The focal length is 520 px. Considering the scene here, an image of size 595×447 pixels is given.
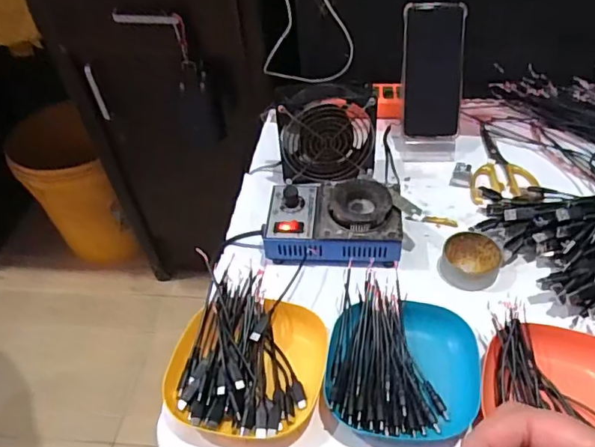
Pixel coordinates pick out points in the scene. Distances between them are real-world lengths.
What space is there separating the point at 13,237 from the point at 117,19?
807mm

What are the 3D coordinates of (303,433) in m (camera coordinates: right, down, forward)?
(0.005, 0.184, 0.447)

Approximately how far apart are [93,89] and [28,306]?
57.5 centimetres

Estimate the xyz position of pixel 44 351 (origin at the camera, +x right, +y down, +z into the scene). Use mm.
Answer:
(-532, 274, 1146)

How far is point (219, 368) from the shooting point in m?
0.476

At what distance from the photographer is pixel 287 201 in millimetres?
597

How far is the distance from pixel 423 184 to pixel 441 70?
15.0 cm

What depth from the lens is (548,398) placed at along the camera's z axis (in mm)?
436

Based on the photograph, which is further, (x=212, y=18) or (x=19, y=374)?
(x=19, y=374)

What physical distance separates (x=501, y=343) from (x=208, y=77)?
0.606m

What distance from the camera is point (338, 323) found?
49.3 cm

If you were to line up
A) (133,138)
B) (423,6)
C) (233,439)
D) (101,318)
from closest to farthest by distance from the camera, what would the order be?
1. (233,439)
2. (423,6)
3. (133,138)
4. (101,318)

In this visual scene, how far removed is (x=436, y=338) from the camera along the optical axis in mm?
489

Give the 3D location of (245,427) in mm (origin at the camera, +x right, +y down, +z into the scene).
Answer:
(-44, 174, 441)

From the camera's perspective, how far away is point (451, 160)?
0.700 m

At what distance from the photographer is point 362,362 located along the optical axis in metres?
0.474

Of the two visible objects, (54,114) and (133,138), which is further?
(54,114)

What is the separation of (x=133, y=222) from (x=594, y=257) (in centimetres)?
91.6

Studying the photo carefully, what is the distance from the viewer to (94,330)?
1.173 meters

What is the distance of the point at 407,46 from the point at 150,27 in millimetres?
364

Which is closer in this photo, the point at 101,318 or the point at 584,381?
the point at 584,381

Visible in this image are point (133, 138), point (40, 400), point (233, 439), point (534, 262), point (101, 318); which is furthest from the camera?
point (101, 318)

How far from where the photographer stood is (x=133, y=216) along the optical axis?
1.144 m
